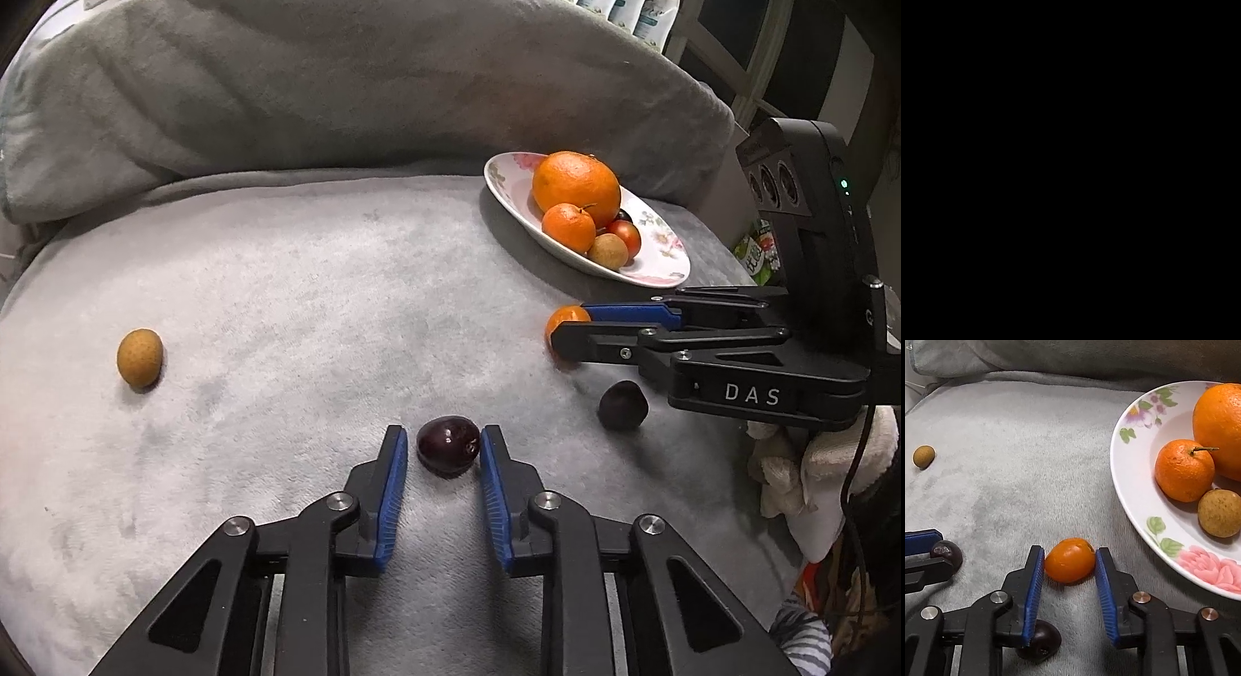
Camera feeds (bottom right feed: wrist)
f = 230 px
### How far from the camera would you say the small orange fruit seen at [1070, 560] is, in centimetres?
11.4 centimetres

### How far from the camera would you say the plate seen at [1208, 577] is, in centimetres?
8.2 centimetres

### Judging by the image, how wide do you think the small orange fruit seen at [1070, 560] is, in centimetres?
2.8 centimetres

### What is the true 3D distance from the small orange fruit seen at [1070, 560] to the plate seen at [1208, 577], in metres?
0.068 metres

